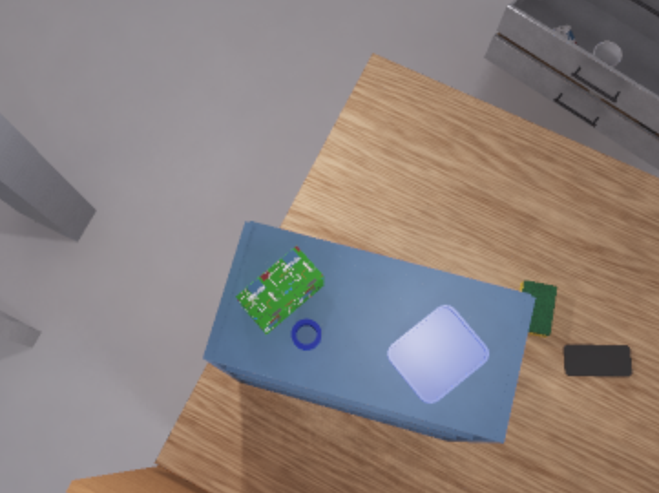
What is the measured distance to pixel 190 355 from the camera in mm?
2422

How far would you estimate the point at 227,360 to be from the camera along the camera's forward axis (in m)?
1.072

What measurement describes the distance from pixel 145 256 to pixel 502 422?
1755 mm

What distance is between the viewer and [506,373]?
1.071 metres

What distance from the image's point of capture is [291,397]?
1.531 meters

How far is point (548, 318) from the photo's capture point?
1552mm

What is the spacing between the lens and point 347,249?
1122 mm

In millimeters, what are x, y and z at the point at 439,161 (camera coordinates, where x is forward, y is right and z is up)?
(1686, 260, 201)

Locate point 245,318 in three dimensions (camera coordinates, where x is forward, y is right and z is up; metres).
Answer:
(1.090, -0.133, -0.114)

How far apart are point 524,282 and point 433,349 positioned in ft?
1.884

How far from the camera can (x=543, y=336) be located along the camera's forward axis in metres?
1.567

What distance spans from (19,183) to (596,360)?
162.6cm

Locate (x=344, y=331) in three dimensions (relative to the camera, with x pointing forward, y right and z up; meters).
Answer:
(1.086, 0.023, -0.133)

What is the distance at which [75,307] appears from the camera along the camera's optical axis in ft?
8.082

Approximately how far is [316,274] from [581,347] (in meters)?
0.804

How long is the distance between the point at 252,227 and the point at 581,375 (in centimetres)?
85.6

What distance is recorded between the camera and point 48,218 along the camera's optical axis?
2.254m
